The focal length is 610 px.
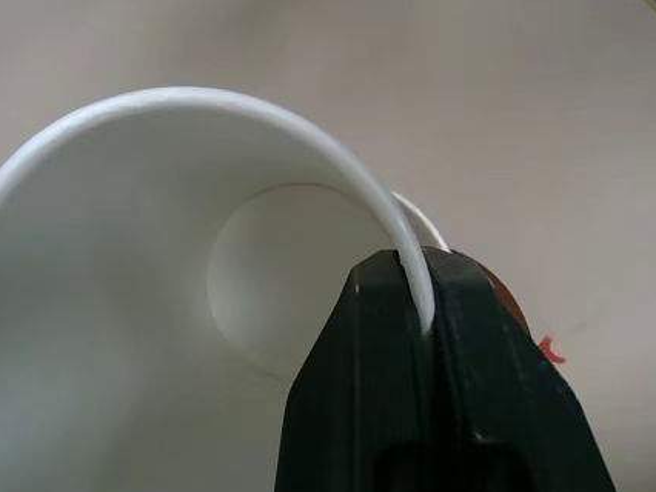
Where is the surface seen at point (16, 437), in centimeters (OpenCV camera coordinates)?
(-4.5, 2.7, 8.8)

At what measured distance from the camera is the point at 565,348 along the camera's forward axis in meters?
0.254

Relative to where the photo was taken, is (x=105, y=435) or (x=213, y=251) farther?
(x=213, y=251)

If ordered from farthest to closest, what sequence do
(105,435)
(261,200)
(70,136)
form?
(261,200)
(105,435)
(70,136)

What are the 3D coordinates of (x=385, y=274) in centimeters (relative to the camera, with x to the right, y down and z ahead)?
(0.7, 0.3, 7.6)

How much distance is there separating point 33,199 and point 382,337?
52mm

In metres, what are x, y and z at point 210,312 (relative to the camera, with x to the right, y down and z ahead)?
(-0.029, 0.017, 0.155)

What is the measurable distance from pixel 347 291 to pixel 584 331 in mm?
210

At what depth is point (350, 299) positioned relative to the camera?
7.3cm

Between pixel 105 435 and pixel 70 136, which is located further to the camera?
pixel 105 435

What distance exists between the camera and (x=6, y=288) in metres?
0.088

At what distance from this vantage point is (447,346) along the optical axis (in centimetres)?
6.7

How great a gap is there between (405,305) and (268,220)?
8.3 centimetres

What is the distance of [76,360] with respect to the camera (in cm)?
10.4

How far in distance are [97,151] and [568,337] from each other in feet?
0.733

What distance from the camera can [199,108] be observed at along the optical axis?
0.072 m

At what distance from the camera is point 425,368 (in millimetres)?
67

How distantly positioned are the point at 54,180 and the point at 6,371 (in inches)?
1.16

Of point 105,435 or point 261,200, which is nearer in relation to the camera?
point 105,435

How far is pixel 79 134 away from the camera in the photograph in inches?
3.05

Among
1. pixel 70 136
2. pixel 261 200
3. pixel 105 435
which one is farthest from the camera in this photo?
pixel 261 200

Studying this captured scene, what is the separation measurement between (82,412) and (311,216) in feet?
0.218

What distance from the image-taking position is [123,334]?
4.73 inches
